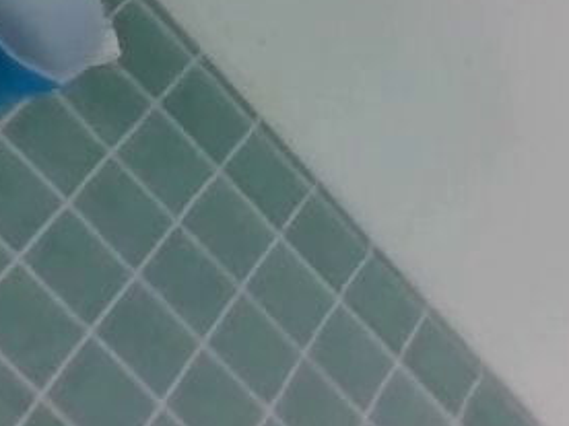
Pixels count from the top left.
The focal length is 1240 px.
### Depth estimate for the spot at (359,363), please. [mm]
About 680 mm

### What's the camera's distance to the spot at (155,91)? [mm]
About 645 mm

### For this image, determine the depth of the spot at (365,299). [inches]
About 27.4 in

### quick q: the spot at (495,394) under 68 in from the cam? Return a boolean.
True

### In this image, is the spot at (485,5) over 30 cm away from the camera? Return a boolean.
True

